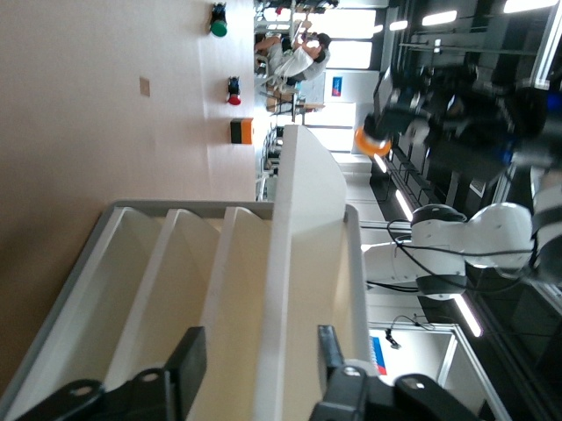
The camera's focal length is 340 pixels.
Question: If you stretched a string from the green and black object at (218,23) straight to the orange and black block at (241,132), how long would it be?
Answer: The distance is about 0.327 m.

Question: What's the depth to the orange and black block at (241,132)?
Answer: 1.023 m.

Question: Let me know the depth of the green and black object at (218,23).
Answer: 0.749 m or so.

